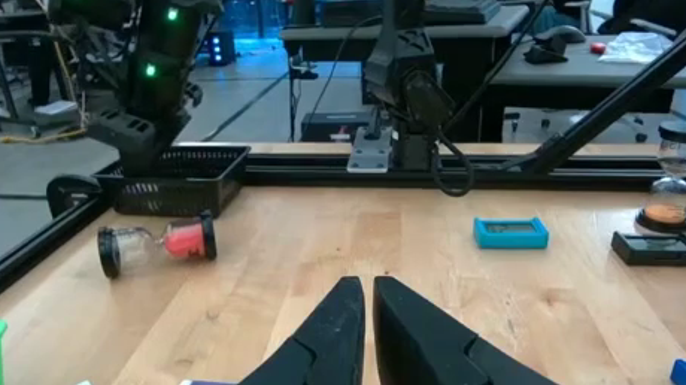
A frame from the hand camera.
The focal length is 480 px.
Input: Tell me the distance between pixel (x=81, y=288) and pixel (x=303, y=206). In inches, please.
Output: 9.5 in
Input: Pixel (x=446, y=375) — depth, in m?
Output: 0.063 m
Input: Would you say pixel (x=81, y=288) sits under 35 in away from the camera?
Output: yes
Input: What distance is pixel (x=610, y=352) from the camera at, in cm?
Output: 32.6 cm
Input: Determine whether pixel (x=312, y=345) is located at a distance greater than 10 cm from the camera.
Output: no
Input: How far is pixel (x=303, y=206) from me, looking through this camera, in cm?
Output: 54.9 cm
